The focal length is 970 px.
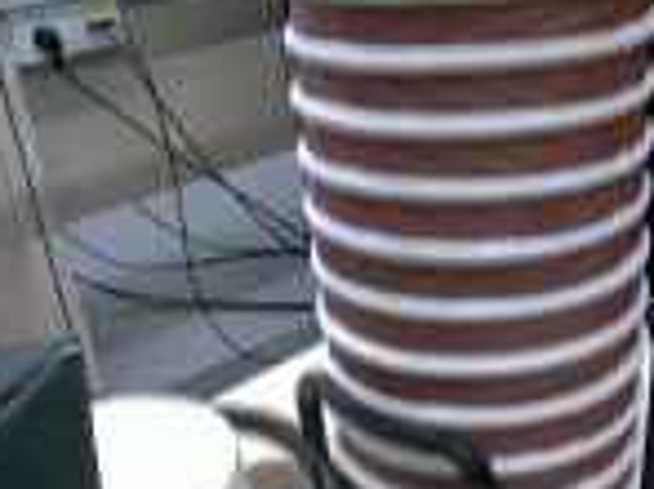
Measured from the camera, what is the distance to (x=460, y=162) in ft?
0.665

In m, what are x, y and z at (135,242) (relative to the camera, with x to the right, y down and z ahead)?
(-0.408, -0.002, 2.226)

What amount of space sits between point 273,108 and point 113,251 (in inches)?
24.04

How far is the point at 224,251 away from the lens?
2.168 m

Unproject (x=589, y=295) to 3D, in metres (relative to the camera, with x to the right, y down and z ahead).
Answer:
(0.060, 0.012, 0.215)

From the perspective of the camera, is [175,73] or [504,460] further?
[175,73]

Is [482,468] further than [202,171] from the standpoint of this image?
No

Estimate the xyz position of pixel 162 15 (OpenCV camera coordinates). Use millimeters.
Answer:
(-258, -371, 1657)

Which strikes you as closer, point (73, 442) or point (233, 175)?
point (73, 442)

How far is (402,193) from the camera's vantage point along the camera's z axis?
208 millimetres

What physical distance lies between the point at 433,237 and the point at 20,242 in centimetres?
150.4

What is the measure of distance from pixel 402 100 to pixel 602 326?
7.3cm

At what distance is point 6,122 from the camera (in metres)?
1.549

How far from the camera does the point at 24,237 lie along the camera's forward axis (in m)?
1.624

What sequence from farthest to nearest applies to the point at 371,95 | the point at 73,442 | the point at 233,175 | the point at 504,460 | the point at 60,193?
the point at 233,175
the point at 60,193
the point at 504,460
the point at 371,95
the point at 73,442

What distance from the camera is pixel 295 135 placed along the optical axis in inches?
73.29

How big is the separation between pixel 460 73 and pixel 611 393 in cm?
9.0

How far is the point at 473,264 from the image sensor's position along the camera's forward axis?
208 millimetres

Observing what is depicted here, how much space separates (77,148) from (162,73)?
18.6cm

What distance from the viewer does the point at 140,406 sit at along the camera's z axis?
0.214 m

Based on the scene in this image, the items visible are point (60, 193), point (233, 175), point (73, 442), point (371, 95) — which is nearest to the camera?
point (73, 442)

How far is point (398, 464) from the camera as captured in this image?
0.778 feet

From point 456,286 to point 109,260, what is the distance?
2.083 meters
